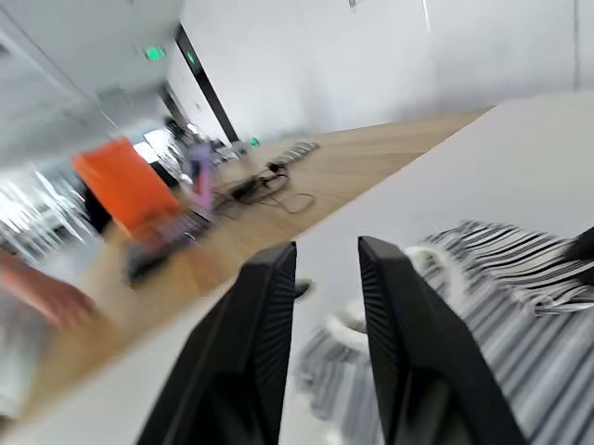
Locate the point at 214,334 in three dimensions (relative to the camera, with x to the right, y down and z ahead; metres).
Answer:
(-0.020, 0.021, 0.060)

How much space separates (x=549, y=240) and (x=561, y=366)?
0.462 feet

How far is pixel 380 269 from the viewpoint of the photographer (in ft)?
0.23

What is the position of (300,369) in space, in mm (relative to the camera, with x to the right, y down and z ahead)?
(-7, 122, 261)

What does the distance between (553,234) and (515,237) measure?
0.03 m

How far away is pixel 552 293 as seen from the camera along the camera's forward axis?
9.21 inches

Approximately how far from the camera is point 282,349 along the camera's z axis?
0.07 m

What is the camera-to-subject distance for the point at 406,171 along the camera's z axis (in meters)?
0.56

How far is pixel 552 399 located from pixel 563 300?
8.7cm

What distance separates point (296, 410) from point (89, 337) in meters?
0.49

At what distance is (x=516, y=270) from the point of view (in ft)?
0.87

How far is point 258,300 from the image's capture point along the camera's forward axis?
6.4 centimetres

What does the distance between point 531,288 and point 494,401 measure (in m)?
0.26

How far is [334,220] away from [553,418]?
0.37 m

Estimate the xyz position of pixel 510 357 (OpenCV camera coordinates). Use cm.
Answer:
(14.9, 8.8, 20.7)

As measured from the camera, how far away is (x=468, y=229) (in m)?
0.34

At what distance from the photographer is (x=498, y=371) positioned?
0.20 m

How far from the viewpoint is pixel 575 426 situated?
160 millimetres
